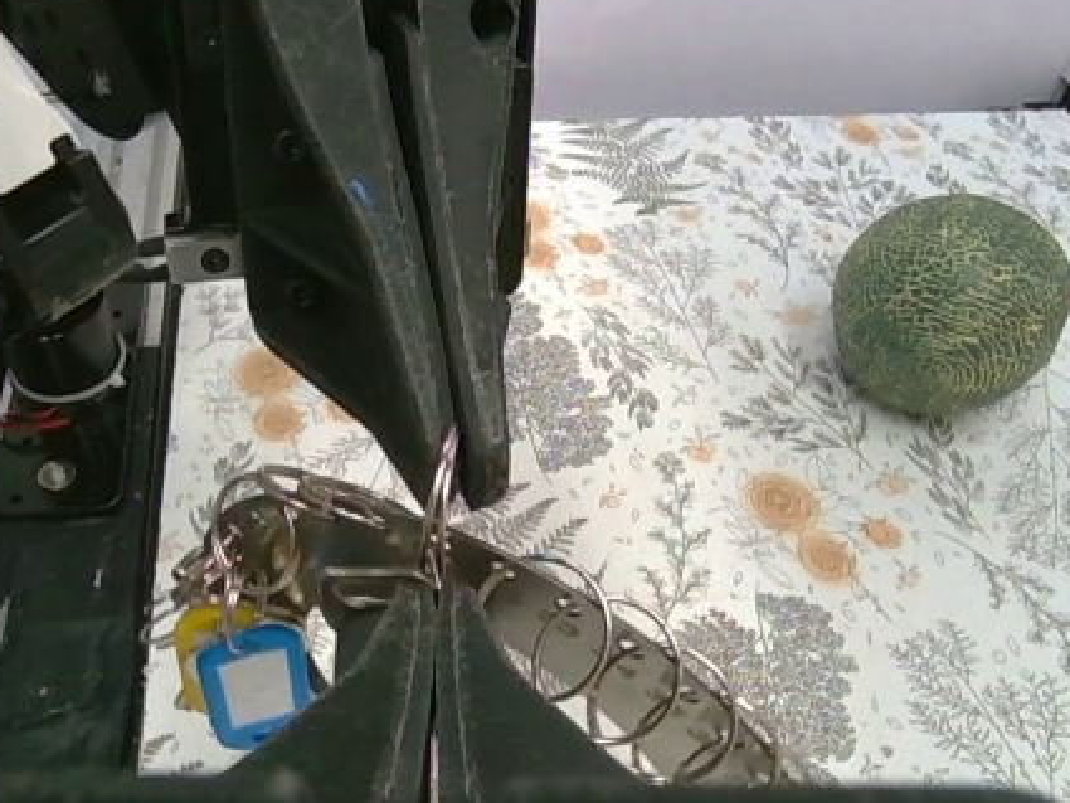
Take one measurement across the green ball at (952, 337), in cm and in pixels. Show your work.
True size ≈ 11.5 cm
Opposite edges: (952, 197), (952, 414)
Apparent size = 414 - 197 = 217 px
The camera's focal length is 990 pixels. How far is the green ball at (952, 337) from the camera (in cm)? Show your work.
Depth = focal length * true size / apparent size = 990 * 11.5 / 217 = 52.5 cm
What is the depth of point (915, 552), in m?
0.524
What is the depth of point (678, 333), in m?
0.623
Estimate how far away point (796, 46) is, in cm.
80.5
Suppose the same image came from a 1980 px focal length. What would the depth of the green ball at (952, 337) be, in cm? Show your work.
Depth = focal length * true size / apparent size = 1980 * 11.5 / 217 = 104.9 cm
